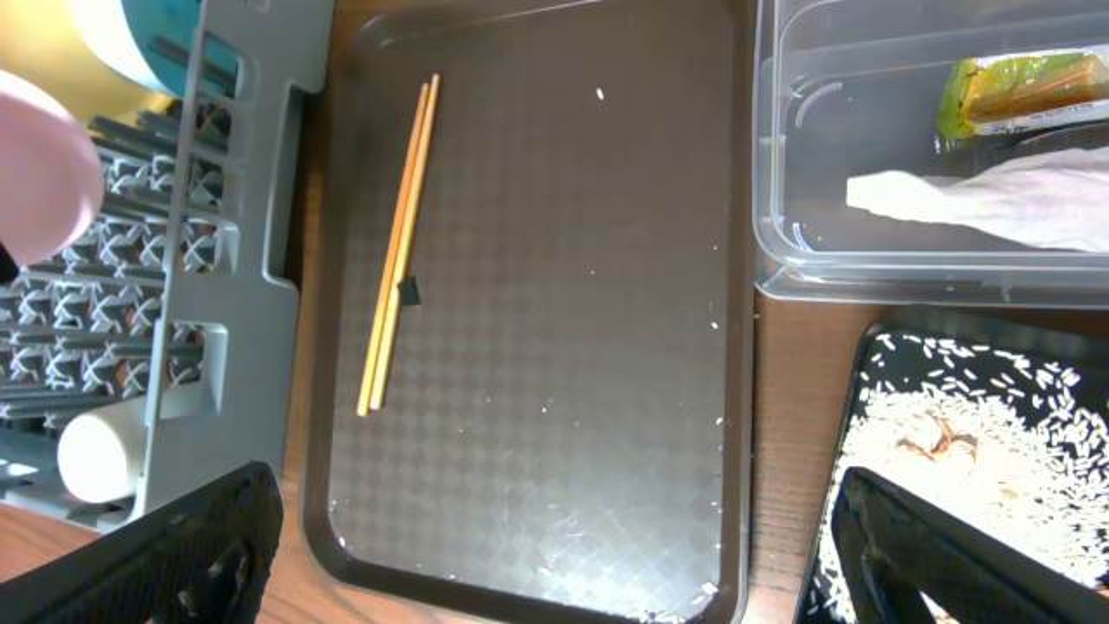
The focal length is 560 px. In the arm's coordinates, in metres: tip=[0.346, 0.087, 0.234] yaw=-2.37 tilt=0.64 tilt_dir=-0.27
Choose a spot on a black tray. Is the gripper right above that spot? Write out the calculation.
Black tray: pixel (529, 500)
Spot straight below the gripper: (701, 419)
Offset right in the picture ≈ -0.105 m
Offset up in the picture ≈ -0.053 m
Picture right, in the arm's axes = (cos(yaw), sin(yaw)) = (cos(-2.37), sin(-2.37)) = (-0.717, -0.697)
Picture up, in the arm's axes = (-sin(yaw), cos(yaw)) = (0.697, -0.717)
Move = offset right × picture right + offset up × picture up = -0.105 × (-0.717, -0.697) + (-0.053) × (0.697, -0.717) = (0.038, 0.111) m
Target = tip + move = (0.346, 0.087) + (0.038, 0.111) = (0.384, 0.198) m
Length of the move = √(0.038² + 0.111²) = 0.117 m
Lined up (within 0.02 m)? 0.117 ≥ 0.02, so no
